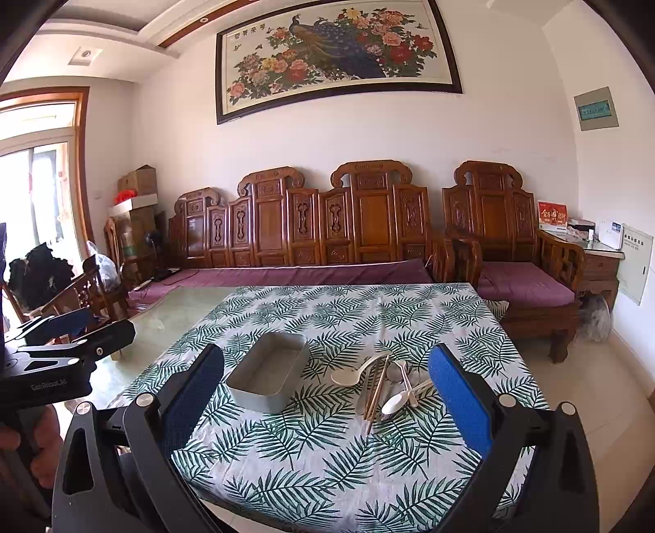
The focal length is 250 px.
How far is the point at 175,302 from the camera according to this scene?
3.193ft

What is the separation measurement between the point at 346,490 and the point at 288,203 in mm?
1628

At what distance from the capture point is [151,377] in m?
0.510

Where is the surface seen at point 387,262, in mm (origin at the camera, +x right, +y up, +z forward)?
(382, 91, 1538)

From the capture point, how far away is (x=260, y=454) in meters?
0.334

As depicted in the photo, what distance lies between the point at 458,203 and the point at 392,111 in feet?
2.416

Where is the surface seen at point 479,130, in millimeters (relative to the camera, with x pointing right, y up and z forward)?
(1020, 973, 1236)

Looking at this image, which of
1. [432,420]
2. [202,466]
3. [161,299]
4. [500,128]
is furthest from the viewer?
[500,128]

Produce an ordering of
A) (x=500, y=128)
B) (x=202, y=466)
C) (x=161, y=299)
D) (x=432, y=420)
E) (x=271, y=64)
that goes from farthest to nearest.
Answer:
1. (x=271, y=64)
2. (x=500, y=128)
3. (x=161, y=299)
4. (x=432, y=420)
5. (x=202, y=466)

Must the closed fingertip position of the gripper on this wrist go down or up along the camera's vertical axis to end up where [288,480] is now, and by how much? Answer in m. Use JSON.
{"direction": "down", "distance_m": 0.271}

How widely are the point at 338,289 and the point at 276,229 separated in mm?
922

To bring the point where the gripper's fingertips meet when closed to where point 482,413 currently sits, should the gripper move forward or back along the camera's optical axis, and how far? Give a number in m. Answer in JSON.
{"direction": "back", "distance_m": 0.064}

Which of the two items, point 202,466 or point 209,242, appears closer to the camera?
point 202,466

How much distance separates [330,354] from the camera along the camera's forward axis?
1.941 feet

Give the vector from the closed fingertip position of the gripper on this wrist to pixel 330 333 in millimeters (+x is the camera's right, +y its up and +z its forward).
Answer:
(11, -118, 550)

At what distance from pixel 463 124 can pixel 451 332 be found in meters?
1.440

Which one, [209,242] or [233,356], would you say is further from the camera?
[209,242]

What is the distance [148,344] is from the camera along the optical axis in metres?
0.667

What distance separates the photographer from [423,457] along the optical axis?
0.298 meters

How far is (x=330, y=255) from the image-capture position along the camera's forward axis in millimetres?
1626

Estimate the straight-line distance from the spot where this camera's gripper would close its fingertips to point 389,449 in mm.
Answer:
326

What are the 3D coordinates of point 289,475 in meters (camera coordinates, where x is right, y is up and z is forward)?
(-0.056, -0.304, 0.296)

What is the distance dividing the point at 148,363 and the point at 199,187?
1.695 metres

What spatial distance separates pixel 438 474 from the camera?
26.1 centimetres

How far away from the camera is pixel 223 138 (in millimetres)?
1644

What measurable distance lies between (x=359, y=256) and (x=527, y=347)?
1125 millimetres

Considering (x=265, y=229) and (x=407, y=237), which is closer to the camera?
(x=407, y=237)
